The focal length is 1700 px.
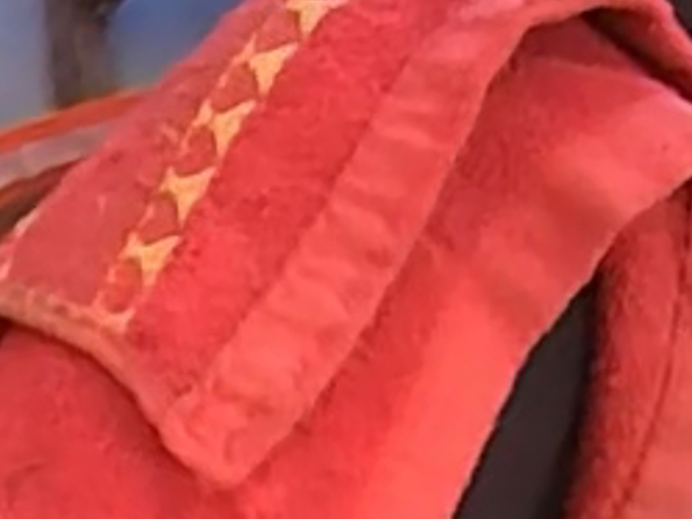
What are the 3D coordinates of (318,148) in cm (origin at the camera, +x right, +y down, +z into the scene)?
(-0.6, -2.3, 35.7)

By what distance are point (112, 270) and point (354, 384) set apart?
58 millimetres

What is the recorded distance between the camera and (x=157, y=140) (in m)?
0.377

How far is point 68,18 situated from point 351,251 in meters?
0.720

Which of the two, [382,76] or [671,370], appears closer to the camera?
[382,76]

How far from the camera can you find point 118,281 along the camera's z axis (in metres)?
0.361

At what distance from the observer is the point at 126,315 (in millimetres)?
358

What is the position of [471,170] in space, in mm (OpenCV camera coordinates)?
(26, -18, 359)

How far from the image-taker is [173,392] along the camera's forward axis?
0.342m

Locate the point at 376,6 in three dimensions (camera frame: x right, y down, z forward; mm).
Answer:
(6, -55, 375)

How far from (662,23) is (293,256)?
94 mm

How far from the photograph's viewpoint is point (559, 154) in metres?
0.358

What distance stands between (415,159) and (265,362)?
51 mm

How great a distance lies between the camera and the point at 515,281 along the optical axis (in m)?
0.358

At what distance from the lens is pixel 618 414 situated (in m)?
0.405

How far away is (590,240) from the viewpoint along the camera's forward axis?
355 mm

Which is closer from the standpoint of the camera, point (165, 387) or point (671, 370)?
point (165, 387)

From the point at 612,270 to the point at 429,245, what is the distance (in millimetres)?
56

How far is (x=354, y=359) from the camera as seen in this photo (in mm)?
348

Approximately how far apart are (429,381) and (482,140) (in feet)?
0.169
